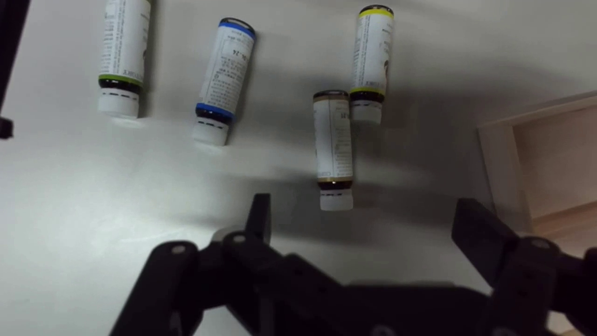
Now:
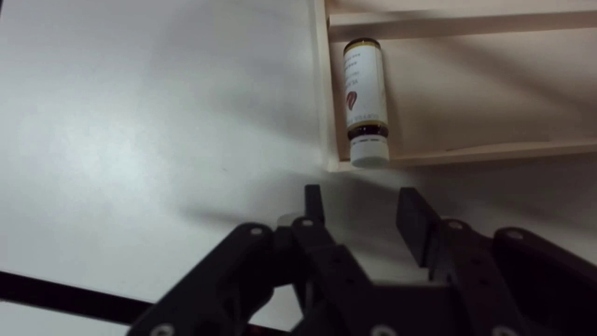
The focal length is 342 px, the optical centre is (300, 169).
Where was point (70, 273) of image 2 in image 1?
out of view
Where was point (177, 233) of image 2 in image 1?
out of view
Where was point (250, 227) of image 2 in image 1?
on the gripper
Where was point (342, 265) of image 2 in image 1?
on the gripper
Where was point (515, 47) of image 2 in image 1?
out of view
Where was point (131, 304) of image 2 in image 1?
out of view
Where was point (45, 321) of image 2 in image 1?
out of view
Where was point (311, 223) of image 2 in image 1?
on the gripper
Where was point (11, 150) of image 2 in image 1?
out of view
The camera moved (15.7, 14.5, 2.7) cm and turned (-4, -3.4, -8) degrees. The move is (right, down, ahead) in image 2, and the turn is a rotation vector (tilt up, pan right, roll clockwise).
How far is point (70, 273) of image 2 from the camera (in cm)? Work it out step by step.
In image 1: out of view, so can't triangulate
Depth ≈ 22.1 cm
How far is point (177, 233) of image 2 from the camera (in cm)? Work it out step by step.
In image 1: out of view, so can't triangulate
Depth ≈ 22.7 cm
